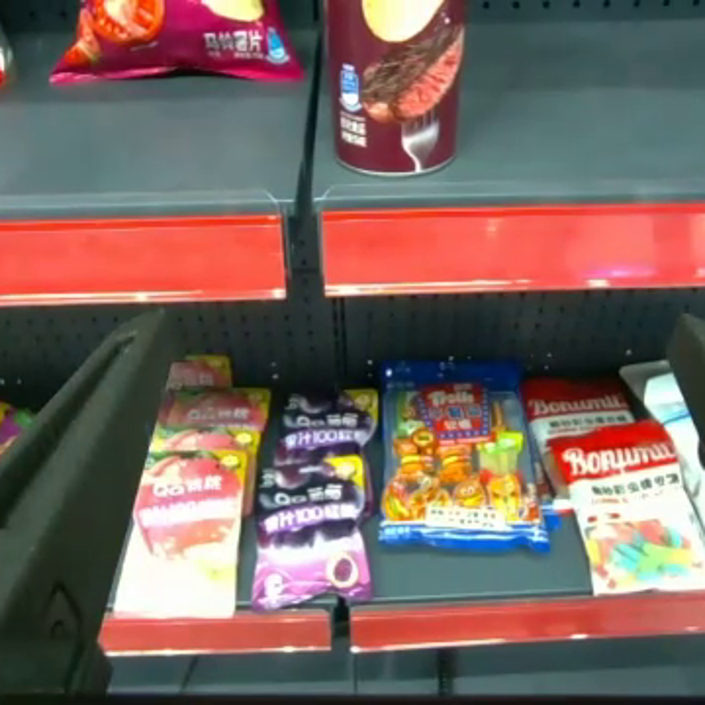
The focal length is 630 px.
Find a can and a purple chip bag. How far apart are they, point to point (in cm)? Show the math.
Can: at (392, 38), depth ~ 27.4 cm
Purple chip bag: at (310, 502), depth ~ 63.7 cm
Offset in the image plane ~ 29.1 cm
Depth offset = 63.7 - 27.4 = 36.3 cm
Total distance = sqrt(offset in the image plane**2 + depth offset**2) = sqrt(29.1**2 + 36.3**2) = 46.5 cm
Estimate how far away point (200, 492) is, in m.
0.623
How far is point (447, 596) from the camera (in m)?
0.581
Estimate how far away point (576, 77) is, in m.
0.420
